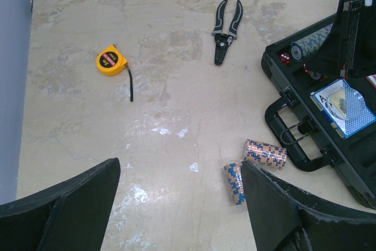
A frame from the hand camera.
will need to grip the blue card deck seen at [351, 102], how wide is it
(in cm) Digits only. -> 6.8
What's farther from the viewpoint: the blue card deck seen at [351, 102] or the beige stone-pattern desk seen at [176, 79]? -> beige stone-pattern desk
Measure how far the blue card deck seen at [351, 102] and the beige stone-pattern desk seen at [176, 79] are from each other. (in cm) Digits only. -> 32.2
